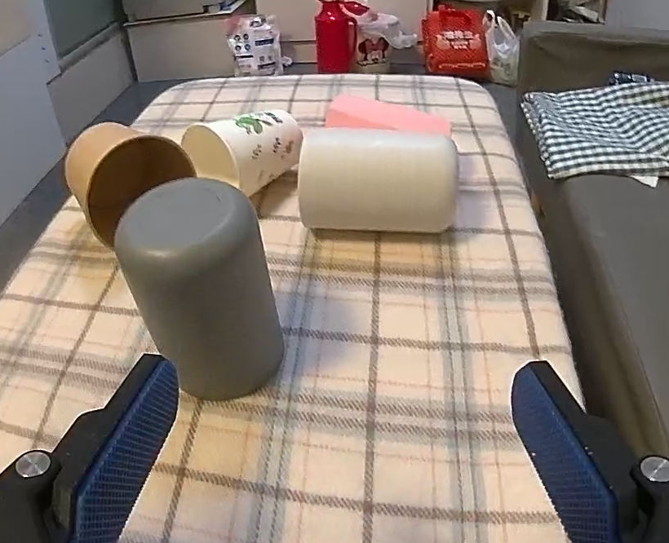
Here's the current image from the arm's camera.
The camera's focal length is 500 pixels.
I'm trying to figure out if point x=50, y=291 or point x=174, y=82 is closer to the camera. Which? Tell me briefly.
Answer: Comparing point x=50, y=291 with point x=174, y=82, the nearer to the camera is point x=50, y=291.
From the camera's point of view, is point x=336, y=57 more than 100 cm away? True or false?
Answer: True.
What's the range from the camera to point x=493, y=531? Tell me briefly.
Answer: Looking through the camera, point x=493, y=531 is about 20.2 cm away.
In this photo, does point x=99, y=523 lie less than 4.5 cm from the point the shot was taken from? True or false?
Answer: False.
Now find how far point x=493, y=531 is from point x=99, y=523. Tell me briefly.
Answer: A string stretched from point x=99, y=523 to point x=493, y=531 would measure 18.8 cm.
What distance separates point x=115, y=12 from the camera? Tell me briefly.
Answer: From the viewpoint of this photo, point x=115, y=12 is 179.9 cm away.
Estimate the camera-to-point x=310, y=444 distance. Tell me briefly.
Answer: From where the picture was taken, point x=310, y=444 is about 24.4 cm away.
